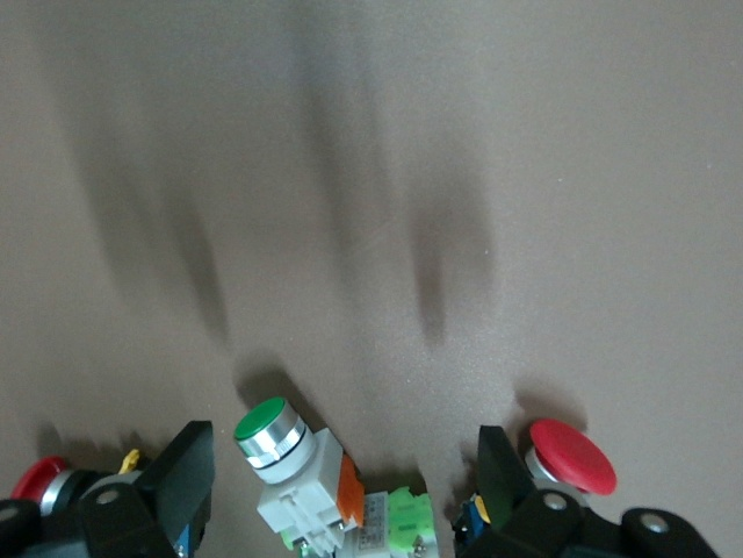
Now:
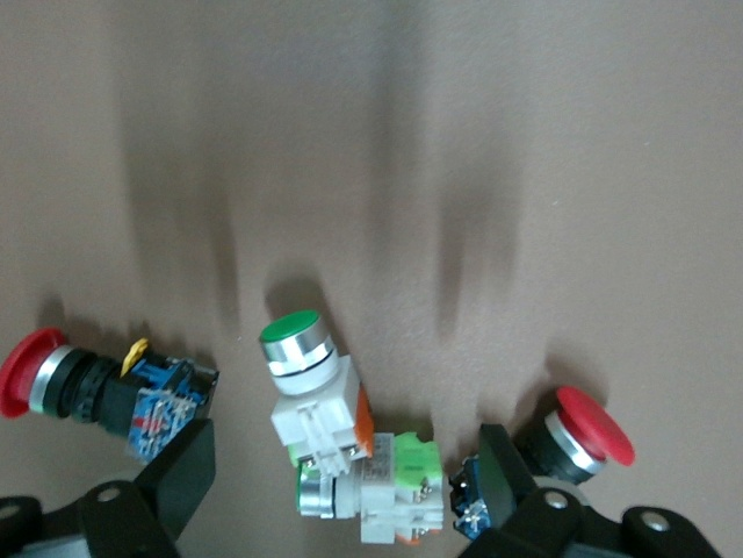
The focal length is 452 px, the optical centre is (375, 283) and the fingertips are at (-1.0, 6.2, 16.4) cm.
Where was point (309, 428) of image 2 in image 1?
[295, 513]
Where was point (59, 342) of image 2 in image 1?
[61, 467]
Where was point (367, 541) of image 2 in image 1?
out of view
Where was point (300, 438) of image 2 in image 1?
[288, 524]
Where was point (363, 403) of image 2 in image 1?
[349, 471]
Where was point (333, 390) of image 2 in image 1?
[310, 472]
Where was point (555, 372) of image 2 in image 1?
[529, 406]
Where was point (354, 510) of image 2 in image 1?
out of view
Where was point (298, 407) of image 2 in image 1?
[281, 495]
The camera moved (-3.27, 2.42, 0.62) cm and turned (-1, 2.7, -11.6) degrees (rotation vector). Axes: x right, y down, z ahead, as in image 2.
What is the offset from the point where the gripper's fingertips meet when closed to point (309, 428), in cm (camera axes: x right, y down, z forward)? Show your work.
In image 1: (295, 513)
Lens distortion: small
Corrected for the turn = (295, 513) rotated by (1, -2.7, 11.6) degrees = (230, 483)
Shift in x = 230 - 309 = -79 px
Pixels from centre = 230 - 375 = -145 px
Depth = (focal length × move right - pixels from centre × move ahead) / shift = (452 × (-3.27) - (-145) × 0.62) / (-79) = (-1478.04 - (-89.9)) / (-79) = -1388.14 / (-79) = 17.6 cm
Right of the camera = (x - centre x) × depth / focal length = (309 - 375) × 17.6 / 452 = -2.6 cm
Down from the camera = (y - centre y) × depth / focal length = (428 - 283) × 17.6 / 452 = 5.6 cm
Offset = (right, down, depth) - fingertips = (-2.6, 5.6, 17.6) - (-1.0, 6.2, 16.4) = (-1.6, -0.6, 1.2) cm
Would the fingertips close on that exact spot? maybe
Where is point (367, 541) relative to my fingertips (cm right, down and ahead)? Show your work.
In image 1: out of view, so can't triangulate
Depth ≈ 18.6 cm
Right of the camera = (x - centre x) × depth / focal length = (367 - 375) × 18.6 / 452 = -0.3 cm
Down from the camera = (y - centre y) × depth / focal length = (541 - 283) × 18.6 / 452 = 10.6 cm
Offset = (right, down, depth) - fingertips = (-0.3, 10.6, 18.6) - (-1.0, 6.2, 16.4) = (0.7, 4.4, 2.2) cm
Would the fingertips close on that exact spot? no
